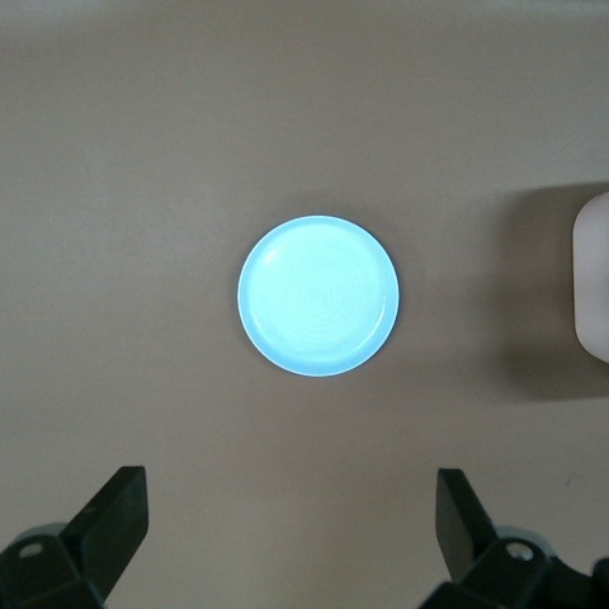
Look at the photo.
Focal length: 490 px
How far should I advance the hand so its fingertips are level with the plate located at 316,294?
Something like 42.6 cm.
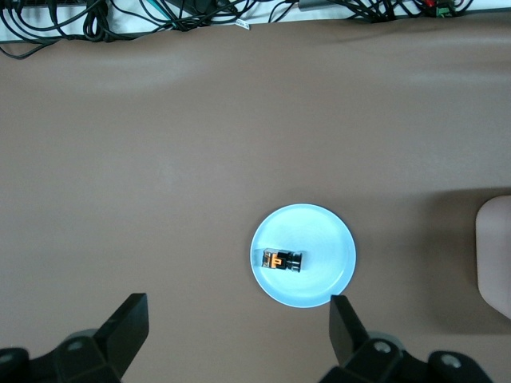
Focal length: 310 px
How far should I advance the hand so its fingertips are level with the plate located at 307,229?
Something like 39.8 cm.
